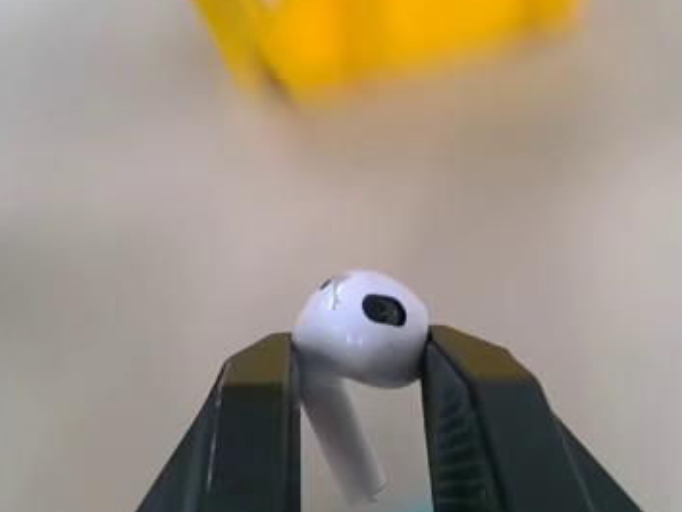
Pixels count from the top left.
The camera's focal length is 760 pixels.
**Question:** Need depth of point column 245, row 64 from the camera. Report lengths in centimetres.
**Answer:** 36.5 cm

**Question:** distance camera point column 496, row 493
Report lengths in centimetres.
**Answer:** 6.4 cm

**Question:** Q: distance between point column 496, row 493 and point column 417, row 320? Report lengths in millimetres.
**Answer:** 35 mm

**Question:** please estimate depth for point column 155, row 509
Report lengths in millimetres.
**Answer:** 66 mm

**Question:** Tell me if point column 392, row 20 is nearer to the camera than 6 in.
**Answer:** Nope

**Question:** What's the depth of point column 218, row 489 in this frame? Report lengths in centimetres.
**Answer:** 6.4 cm

